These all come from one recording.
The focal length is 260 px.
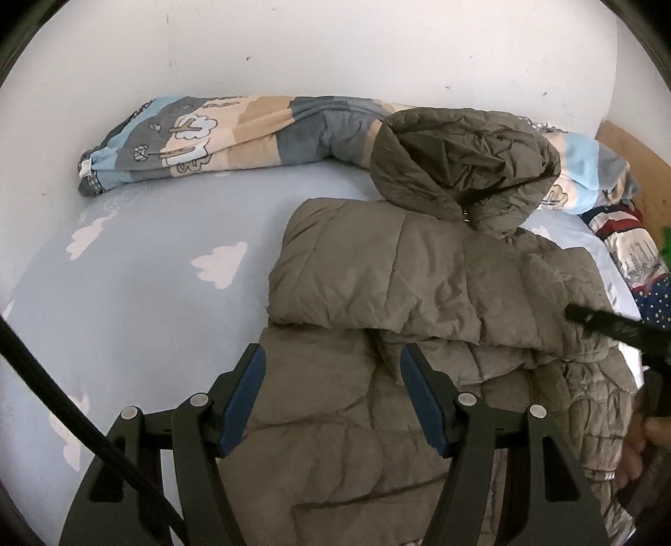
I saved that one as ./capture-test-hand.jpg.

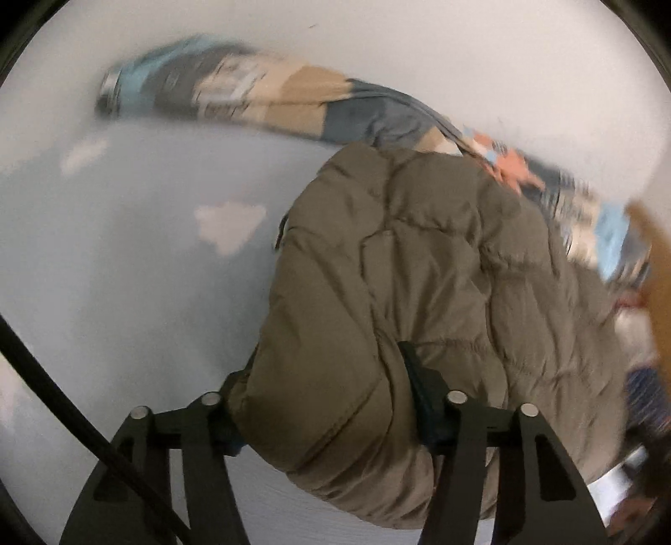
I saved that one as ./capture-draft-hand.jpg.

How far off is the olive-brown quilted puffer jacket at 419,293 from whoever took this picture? 134 millimetres.
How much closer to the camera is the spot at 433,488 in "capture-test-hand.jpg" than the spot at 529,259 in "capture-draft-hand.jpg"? 24 millimetres.
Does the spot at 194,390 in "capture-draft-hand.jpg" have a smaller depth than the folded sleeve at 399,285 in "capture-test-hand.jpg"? Yes.
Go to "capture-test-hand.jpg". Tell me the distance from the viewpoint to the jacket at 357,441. 153 millimetres.
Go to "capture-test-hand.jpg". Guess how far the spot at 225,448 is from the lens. 61 millimetres.
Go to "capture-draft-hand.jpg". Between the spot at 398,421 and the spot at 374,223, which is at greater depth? The spot at 374,223.
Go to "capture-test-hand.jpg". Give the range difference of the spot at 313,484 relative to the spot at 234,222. -236 millimetres.
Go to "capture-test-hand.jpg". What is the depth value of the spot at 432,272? 204 millimetres.
